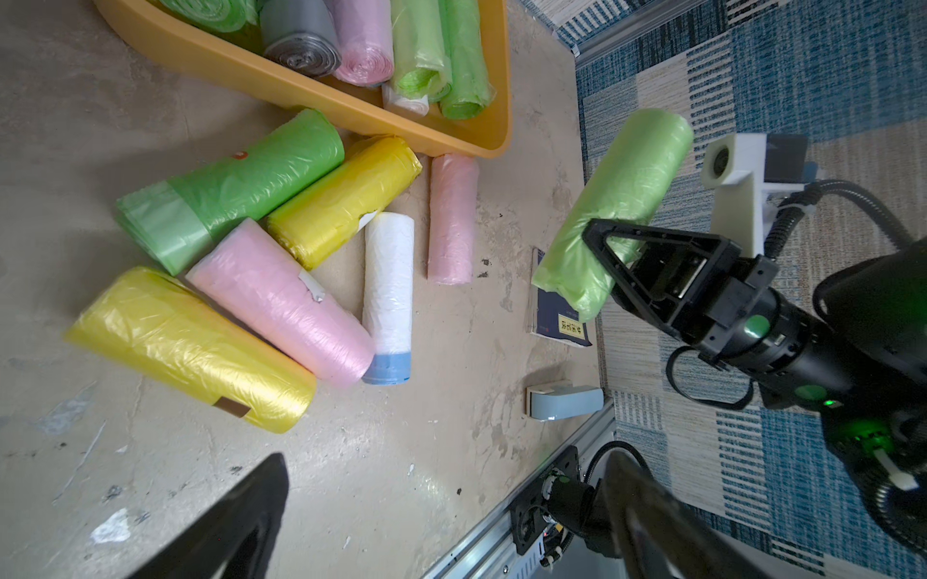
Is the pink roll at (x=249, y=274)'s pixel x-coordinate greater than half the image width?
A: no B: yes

A

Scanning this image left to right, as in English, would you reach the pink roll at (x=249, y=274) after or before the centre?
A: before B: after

A

